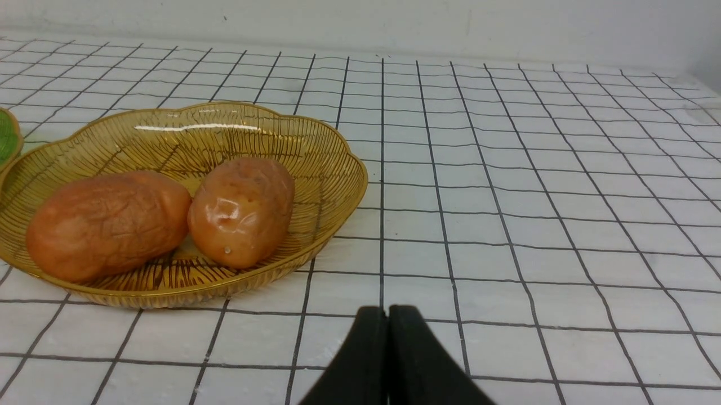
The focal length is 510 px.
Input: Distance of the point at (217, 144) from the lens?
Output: 0.463 metres
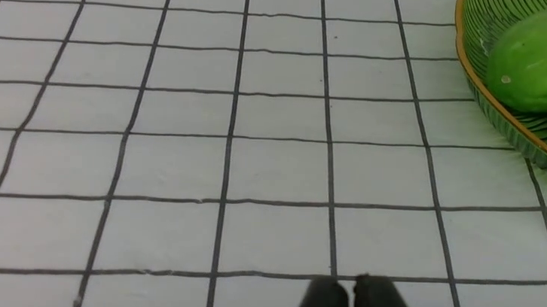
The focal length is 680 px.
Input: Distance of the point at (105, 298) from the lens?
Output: 0.256 metres
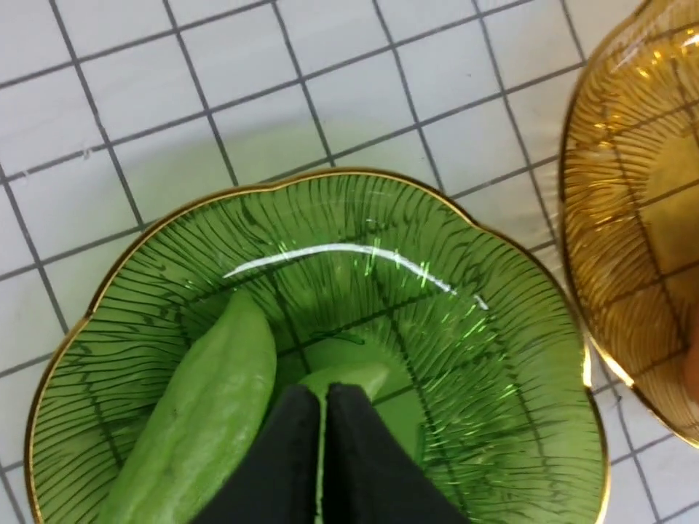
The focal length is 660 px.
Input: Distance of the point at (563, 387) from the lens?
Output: 0.311 metres
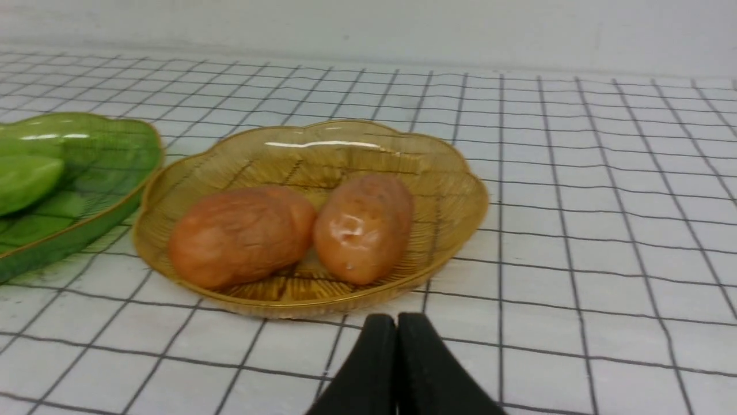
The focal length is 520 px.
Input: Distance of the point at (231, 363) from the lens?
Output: 0.302 metres
